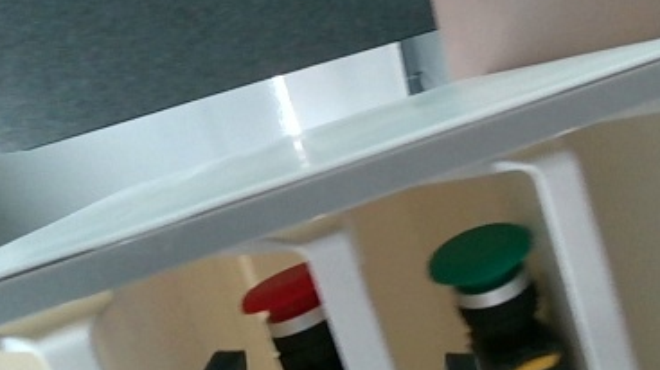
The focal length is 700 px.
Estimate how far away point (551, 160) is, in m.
0.195
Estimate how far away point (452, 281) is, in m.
0.240
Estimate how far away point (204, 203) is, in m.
0.180
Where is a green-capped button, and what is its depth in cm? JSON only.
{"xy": [481, 259], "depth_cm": 24.4}
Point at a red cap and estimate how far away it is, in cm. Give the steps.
Location: (285, 295)
Edges: (270, 278), (289, 319)
Apparent size = sqrt((289 - 270)^2 + (319 - 278)^2) = 45 px
Physical size ≈ 1.6 cm
Depth = focal length * physical size / apparent size = 700 * 1.6 / 45 = 24.9 cm
